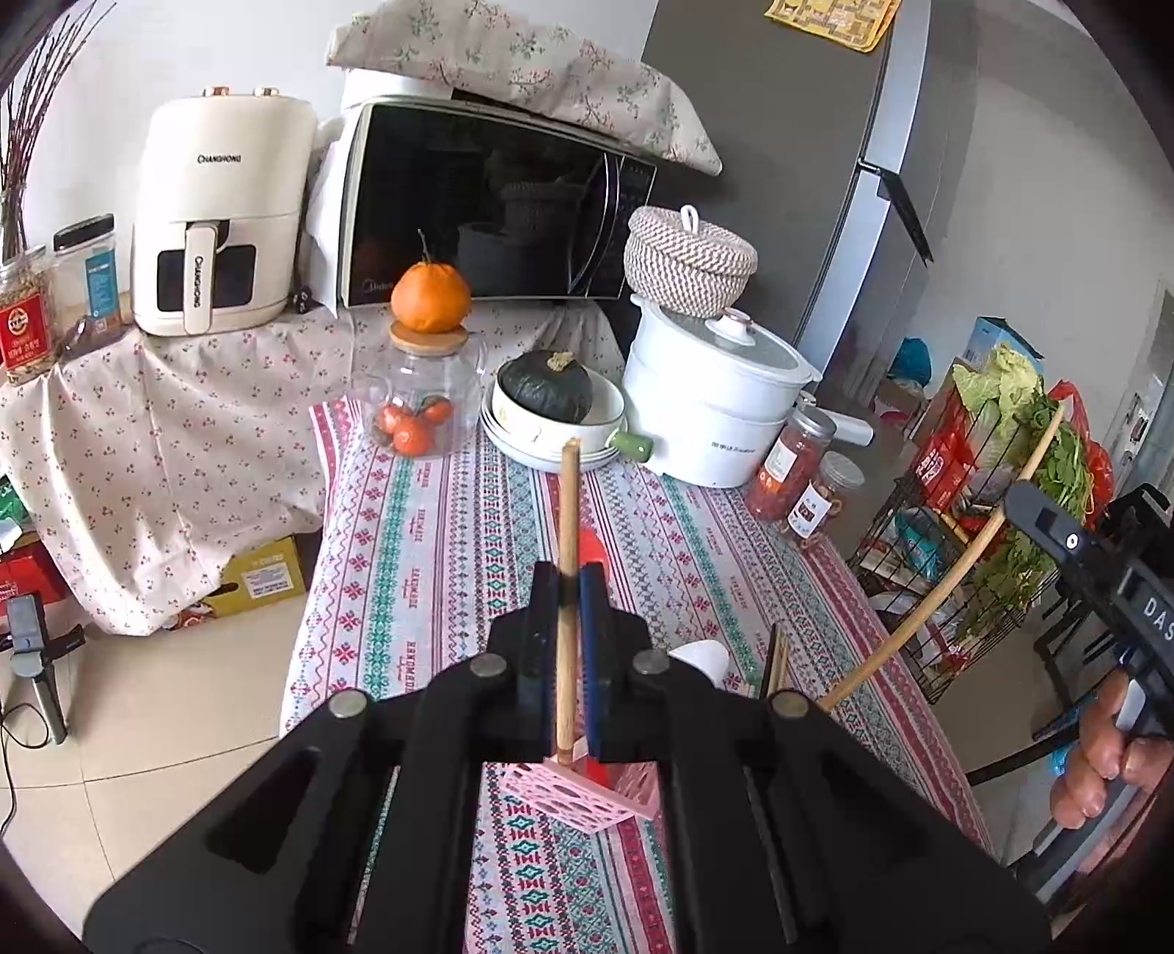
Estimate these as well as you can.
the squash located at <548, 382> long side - 10.4 centimeters
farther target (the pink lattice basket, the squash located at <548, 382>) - the squash
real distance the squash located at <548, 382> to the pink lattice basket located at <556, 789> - 37.0 centimeters
